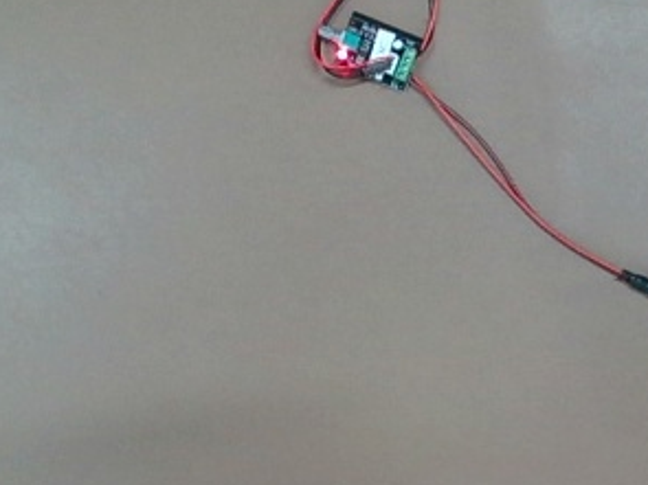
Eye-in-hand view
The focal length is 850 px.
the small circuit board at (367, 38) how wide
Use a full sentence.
Measured across, the small circuit board at (367, 38) comes to 33 millimetres.

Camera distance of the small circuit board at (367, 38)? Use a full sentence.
Seen from the camera, the small circuit board at (367, 38) lies at a depth of 543 millimetres.

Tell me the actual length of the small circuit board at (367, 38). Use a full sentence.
In the real world, the longest dimension of the small circuit board at (367, 38) is about 49 millimetres.

